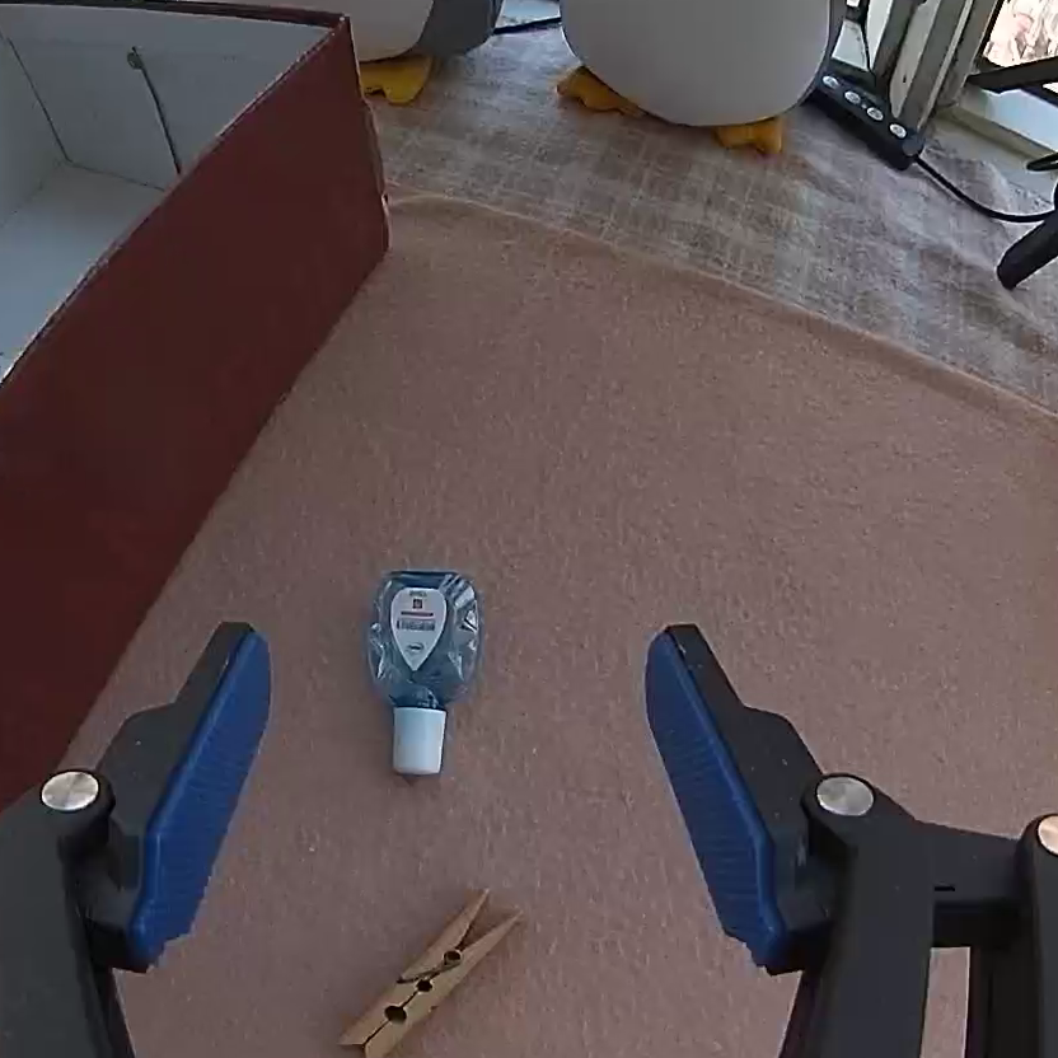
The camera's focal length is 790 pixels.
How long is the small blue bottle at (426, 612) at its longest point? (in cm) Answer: Looks like 5.5 cm.
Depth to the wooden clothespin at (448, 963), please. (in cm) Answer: 16.5 cm.
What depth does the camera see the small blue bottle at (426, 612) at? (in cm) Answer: That's 20.5 cm.
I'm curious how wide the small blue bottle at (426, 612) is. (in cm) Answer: My estimate is 2.8 cm.
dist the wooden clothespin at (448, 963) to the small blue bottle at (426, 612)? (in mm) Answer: 94 mm
